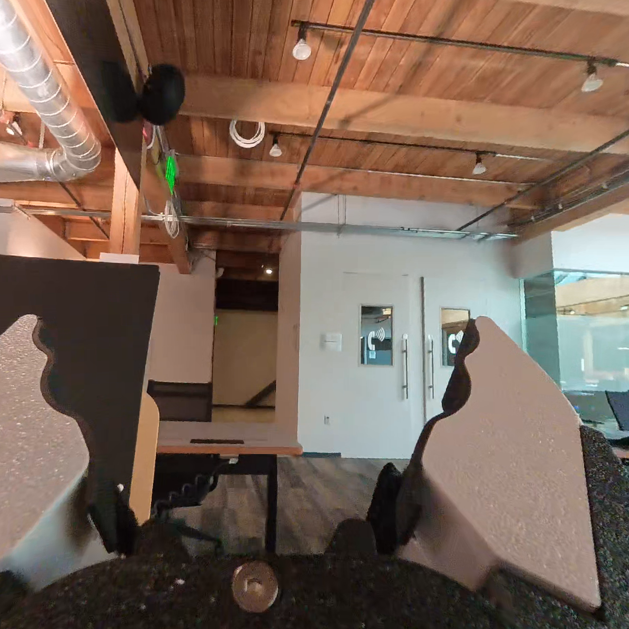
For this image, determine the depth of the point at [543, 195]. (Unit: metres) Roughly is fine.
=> about 5.2 metres
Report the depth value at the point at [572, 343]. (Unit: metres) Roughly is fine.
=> about 5.2 metres
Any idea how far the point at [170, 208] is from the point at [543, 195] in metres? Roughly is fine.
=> about 4.5 metres
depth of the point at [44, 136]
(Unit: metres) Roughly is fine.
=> about 3.2 metres
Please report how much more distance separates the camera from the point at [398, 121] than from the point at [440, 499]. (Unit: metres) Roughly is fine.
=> about 3.4 metres
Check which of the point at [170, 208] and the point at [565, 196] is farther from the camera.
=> the point at [565, 196]
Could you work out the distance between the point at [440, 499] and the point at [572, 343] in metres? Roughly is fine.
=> about 6.0 metres
